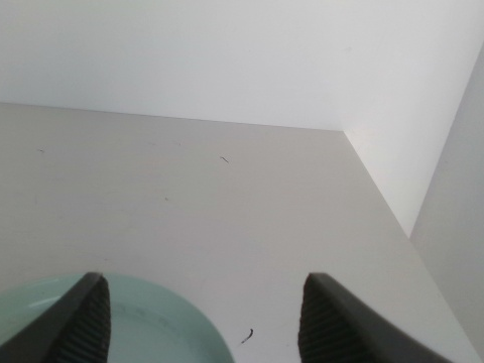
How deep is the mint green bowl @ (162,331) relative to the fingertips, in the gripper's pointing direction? I'd say 15.5 cm.
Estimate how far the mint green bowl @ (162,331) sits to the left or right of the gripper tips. Close to 2.2 cm left.
